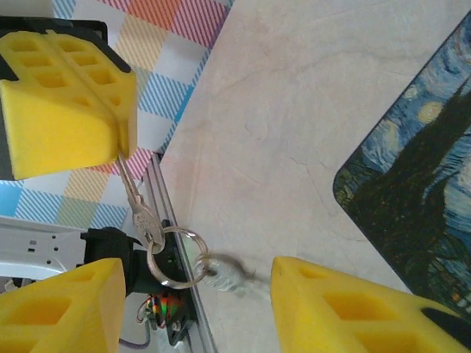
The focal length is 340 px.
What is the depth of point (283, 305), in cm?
8.3
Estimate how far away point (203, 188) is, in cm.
52.3
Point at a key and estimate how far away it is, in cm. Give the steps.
Location: (226, 275)
Endpoints: (229, 291), (239, 260)
Apparent span = sqrt((239 - 229)**2 + (291 - 260)**2) = 33 px
Real span ~ 3.7 cm
Distance from the camera = focal length * real span / apparent span = 340 * 3.7 / 33 = 38.1 cm
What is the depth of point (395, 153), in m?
0.173
